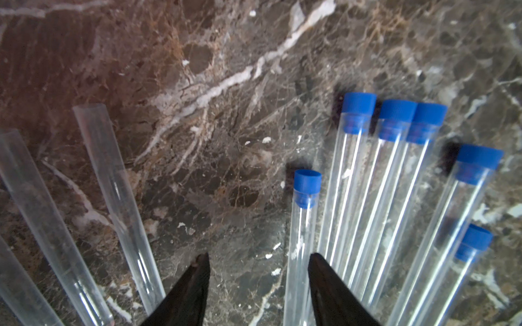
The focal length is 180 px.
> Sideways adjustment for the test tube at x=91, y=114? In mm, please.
Left: 106 mm.
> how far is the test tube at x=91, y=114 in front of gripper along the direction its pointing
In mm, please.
Approximately 54 mm.
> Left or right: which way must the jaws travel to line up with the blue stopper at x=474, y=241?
Right.
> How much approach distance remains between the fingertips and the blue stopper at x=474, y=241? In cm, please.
Approximately 1.3 cm.
